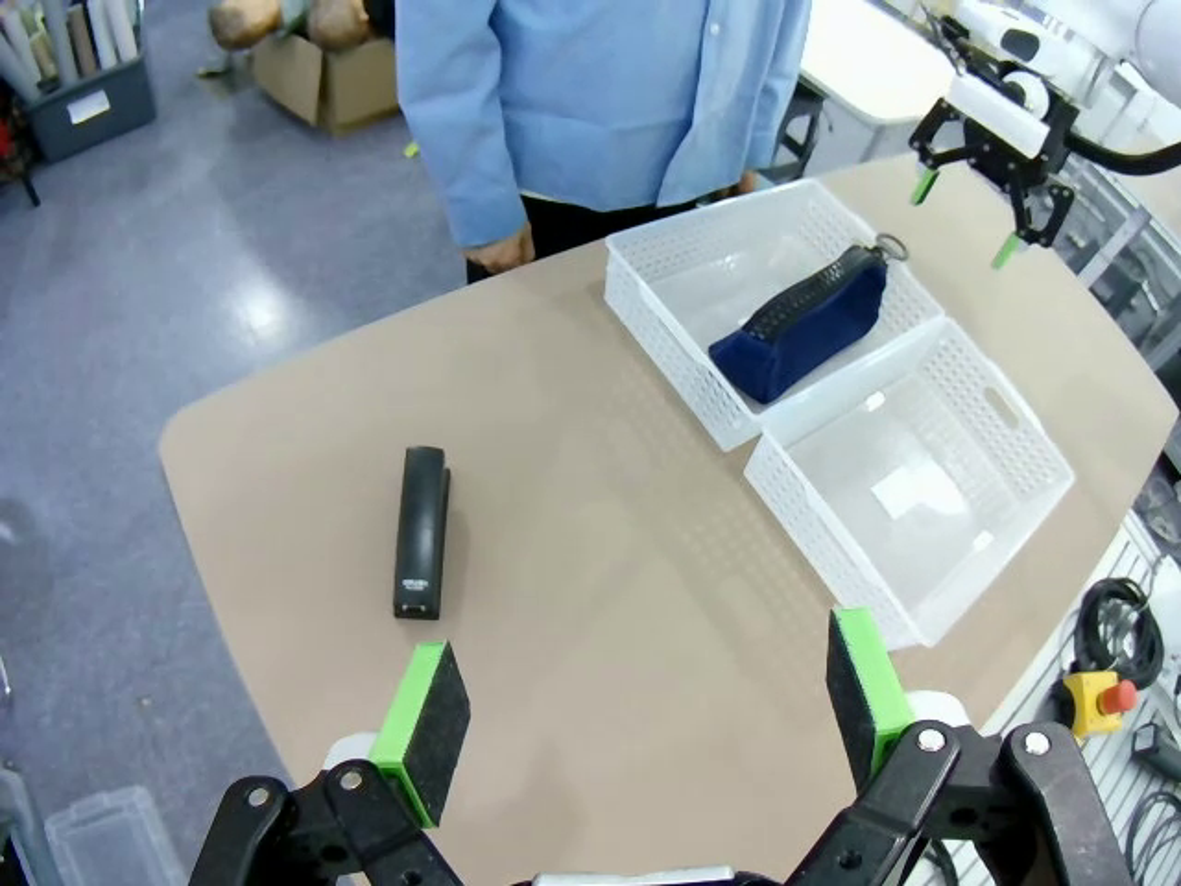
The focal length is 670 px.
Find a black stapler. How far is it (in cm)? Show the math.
Location: (421, 532)
Endpoints: (414, 619), (428, 448)
Span in the image = sqrt((428 - 414)^2 + (619 - 448)^2) = 172 px
Actual span ≈ 11.8 cm
Depth = focal length * actual span / span in the image = 670 * 11.8 / 172 = 46.0 cm
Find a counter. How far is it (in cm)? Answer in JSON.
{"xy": [628, 611], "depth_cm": 48.7}
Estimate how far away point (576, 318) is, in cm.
61.1
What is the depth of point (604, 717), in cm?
44.6
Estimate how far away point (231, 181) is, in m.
1.880
